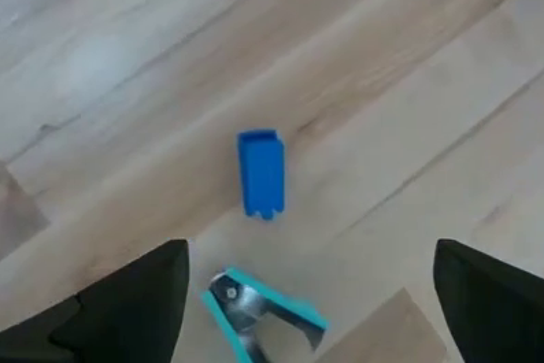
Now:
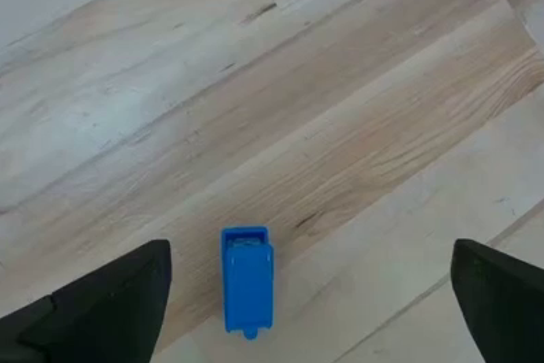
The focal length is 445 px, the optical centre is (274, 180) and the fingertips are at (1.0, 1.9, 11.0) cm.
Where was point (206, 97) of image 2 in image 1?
[215, 24]
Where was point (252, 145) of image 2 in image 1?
[258, 63]
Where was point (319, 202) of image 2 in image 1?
[318, 108]
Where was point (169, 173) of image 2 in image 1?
[189, 90]
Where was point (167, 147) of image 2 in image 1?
[187, 68]
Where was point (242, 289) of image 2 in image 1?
[259, 178]
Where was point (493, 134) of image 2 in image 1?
[461, 47]
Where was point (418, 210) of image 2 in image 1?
[399, 113]
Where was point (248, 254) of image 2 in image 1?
[263, 150]
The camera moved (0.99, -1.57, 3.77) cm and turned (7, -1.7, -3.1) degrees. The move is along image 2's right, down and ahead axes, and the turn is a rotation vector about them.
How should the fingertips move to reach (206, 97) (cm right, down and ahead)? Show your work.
Same point in image 1: (215, 24)
Lens distortion: small
Without the rotation = (215, 24) rotated by (-7, 1.7, 3.1) degrees = (237, 81)
Shift in x = 237 - 206 = 31 px
Pixels from centre = 237 - 274 = -37 px
Depth = (focal length * move right - pixels from centre * move ahead) / shift = (445 * 0.99 - (-37) * 3.77) / 31 = (440.55 - (-139.49)) / 31 = 580.04 / 31 = 18.7 cm
Right of the camera = (x - centre x) * depth / focal length = (206 - 274) * 18.7 / 445 = -2.9 cm
Down from the camera = (y - centre y) * depth / focal length = (97 - 180) * 18.7 / 445 = -3.5 cm
Offset = (right, down, depth) - fingertips = (-2.9, -3.5, 18.7) - (1.0, 1.9, 11.0) = (-3.9, -5.4, 7.7) cm
Between the fingers? no
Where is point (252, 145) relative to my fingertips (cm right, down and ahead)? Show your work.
Same point in image 1: (258, 63)
Lens distortion: small
Without the rotation = (258, 63) rotated by (-7, 1.7, 3.1) degrees = (276, 119)
Shift in y = 119 - 145 = -26 px
Pixels from centre = 119 - 180 = -61 px
Depth = (focal length * move down - pixels from centre * move ahead) / shift = (445 * (-1.57) - (-61) * 3.77) / (-26) = (-698.65 - (-229.97)) / (-26) = -468.68 / (-26) = 18.0 cm
Right of the camera = (x - centre x) * depth / focal length = (252 - 274) * 18.0 / 445 = -0.9 cm
Down from the camera = (y - centre y) * depth / focal length = (145 - 180) * 18.0 / 445 = -1.4 cm
Offset = (right, down, depth) - fingertips = (-0.9, -1.4, 18.0) - (1.0, 1.9, 11.0) = (-1.9, -3.3, 7.0) cm
Between the fingers? no
